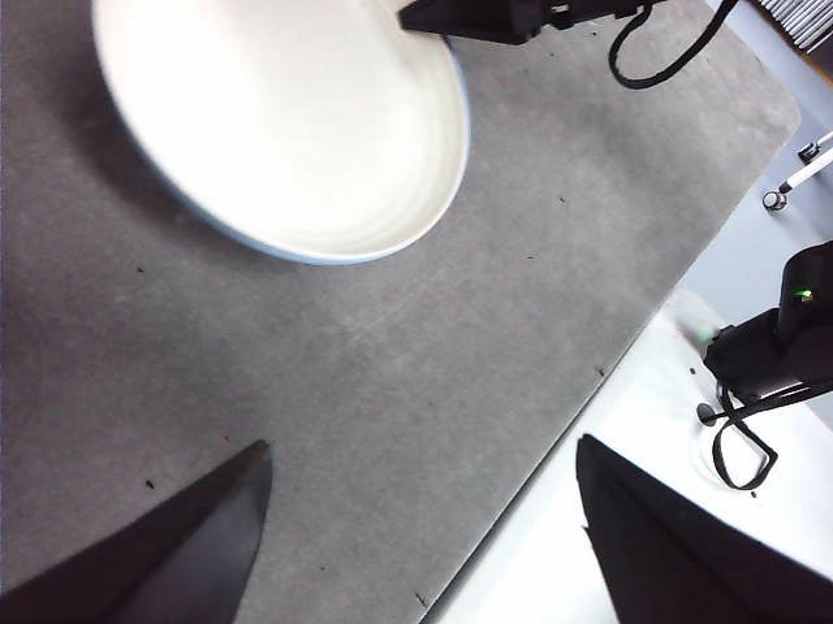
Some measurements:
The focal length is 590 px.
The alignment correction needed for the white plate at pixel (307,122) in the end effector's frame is 8 centimetres left and 5 centimetres up.
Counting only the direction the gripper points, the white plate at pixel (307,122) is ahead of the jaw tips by 30 centimetres.
